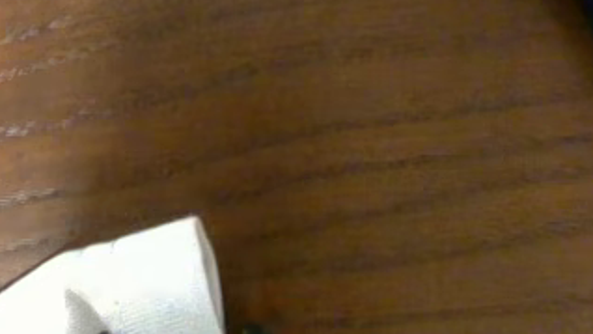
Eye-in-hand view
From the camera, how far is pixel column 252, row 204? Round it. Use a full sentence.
In this image, the depth of pixel column 252, row 204 is roughly 0.10 metres.
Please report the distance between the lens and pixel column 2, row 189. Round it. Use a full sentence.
The camera sees pixel column 2, row 189 at a depth of 0.10 metres.
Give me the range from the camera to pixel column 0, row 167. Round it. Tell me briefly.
The camera depth at pixel column 0, row 167 is 0.09 metres.
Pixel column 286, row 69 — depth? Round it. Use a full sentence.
Along the camera's viewing axis, pixel column 286, row 69 is 0.10 metres out.
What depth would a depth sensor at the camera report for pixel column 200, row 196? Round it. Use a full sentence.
In this image, the depth of pixel column 200, row 196 is roughly 0.10 metres.
